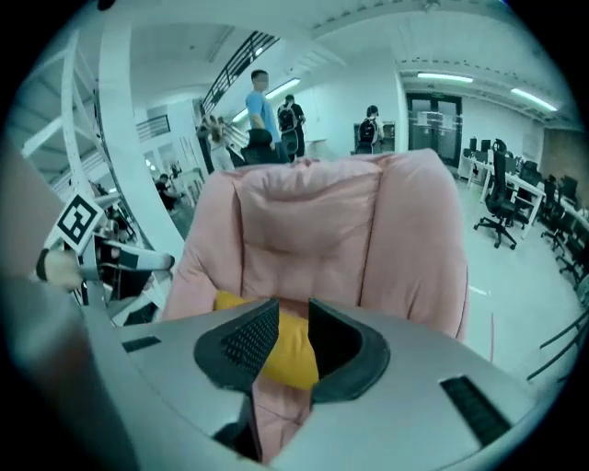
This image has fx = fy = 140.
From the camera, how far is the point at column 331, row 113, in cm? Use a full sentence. By my estimate, the point at column 331, row 113 is 247 cm from the camera.
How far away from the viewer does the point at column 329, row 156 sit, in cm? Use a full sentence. The distance between the lens and the point at column 329, row 156 is 299 cm.
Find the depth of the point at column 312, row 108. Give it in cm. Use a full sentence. Measured from the camera, the point at column 312, row 108 is 261 cm away.
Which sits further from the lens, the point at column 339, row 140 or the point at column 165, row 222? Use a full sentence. Between the point at column 165, row 222 and the point at column 339, row 140, the greater distance from the camera belongs to the point at column 339, row 140.
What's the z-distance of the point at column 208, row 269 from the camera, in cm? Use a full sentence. The point at column 208, row 269 appears at a camera distance of 32 cm.
